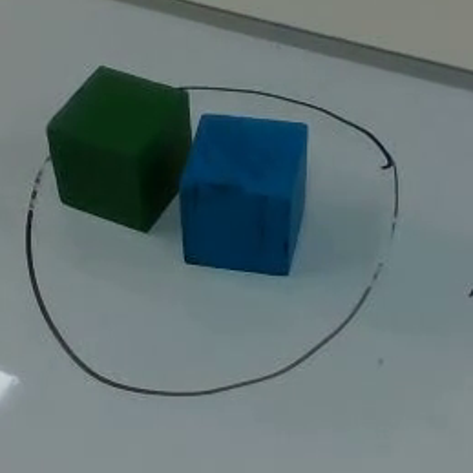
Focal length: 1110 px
Q1. If this photo were rotated a quarter turn anticlockwise, which part would the green cube located at (119,136) end up in, top or bottom?
A1. bottom

Q2. If the blue cube located at (241,187) is pushed straight away from the green cube located at (119,136), which way does the blue cube located at (241,187) slide in the image, right or left?
A2. right

